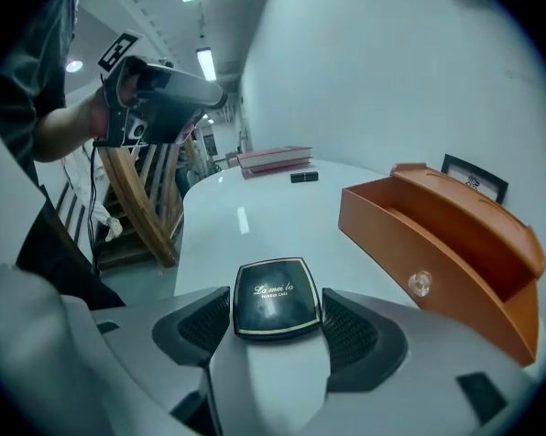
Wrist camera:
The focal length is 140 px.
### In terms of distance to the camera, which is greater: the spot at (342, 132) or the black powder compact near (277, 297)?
My answer is the spot at (342, 132).

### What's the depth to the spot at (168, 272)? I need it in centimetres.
The depth is 107.1 cm.

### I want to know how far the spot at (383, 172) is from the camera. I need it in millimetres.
Depth: 364 mm.

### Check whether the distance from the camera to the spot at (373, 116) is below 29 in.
Yes

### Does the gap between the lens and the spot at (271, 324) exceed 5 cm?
Yes

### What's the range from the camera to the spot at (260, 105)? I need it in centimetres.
148.1 cm from the camera.

